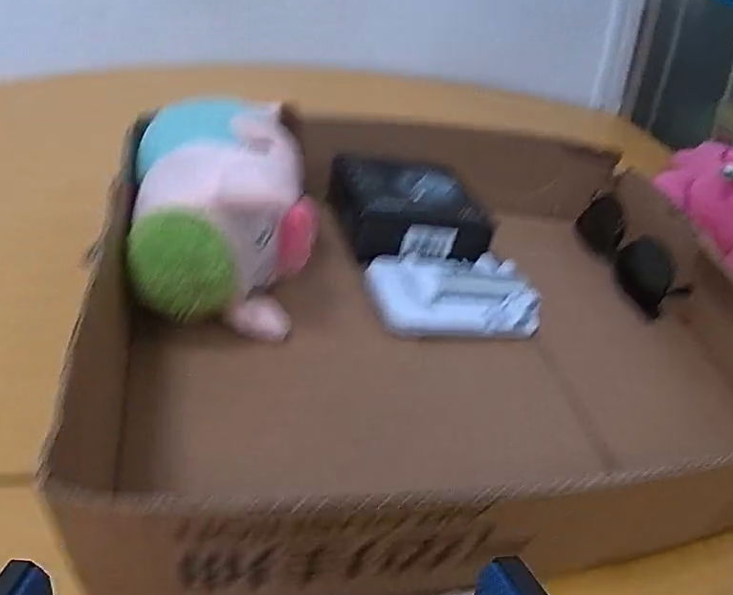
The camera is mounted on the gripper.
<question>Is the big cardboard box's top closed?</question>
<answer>No, it's open.</answer>
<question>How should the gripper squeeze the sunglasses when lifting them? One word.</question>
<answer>Gently</answer>
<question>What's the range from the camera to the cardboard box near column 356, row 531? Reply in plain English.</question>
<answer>Its depth is about 16.5 cm.</answer>
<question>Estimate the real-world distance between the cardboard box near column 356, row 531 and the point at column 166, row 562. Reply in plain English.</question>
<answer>They're about 5.9 cm apart.</answer>
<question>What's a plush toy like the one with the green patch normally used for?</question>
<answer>It's for playing with or cuddling.</answer>
